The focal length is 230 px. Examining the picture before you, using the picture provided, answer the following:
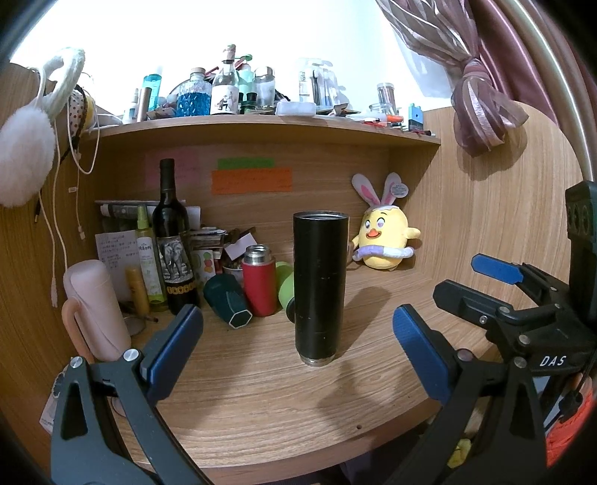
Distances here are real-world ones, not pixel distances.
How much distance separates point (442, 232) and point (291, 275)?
0.392 metres

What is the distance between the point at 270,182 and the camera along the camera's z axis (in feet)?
1.896

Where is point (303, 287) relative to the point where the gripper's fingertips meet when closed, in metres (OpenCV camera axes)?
(0.006, 0.016, 0.128)

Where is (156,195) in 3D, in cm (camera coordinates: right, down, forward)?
(-35.7, -11.7, 49.1)

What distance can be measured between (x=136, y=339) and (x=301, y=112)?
1.575 feet

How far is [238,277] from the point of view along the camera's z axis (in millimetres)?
506

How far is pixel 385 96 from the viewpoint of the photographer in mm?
535

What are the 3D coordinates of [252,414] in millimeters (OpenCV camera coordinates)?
(-54, 200, 208)

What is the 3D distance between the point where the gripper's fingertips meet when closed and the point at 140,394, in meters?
0.098

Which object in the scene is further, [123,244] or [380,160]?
[380,160]

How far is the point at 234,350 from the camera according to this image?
0.319 metres

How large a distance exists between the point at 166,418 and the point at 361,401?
238 millimetres

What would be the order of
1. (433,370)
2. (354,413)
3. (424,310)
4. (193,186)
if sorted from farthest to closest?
(193,186), (424,310), (354,413), (433,370)

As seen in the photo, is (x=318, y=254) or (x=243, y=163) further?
(x=243, y=163)

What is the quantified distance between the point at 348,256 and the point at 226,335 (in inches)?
13.76

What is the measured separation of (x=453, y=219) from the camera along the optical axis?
458 mm

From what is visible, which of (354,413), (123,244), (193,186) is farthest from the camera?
(193,186)

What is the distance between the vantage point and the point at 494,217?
346 millimetres

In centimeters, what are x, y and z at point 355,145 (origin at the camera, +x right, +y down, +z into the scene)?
(16.8, -28.4, 61.6)

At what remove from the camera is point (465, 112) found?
0.286m

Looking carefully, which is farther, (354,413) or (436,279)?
(436,279)

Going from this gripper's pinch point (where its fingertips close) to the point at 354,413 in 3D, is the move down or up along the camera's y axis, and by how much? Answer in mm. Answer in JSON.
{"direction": "down", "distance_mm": 165}

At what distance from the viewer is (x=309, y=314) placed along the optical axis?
26.3cm

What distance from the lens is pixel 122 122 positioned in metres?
0.294

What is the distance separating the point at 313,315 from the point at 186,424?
0.685 feet

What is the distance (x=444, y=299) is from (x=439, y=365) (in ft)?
0.214

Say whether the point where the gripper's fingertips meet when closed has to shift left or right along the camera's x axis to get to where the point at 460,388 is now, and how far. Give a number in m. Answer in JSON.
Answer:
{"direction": "right", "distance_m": 0.052}
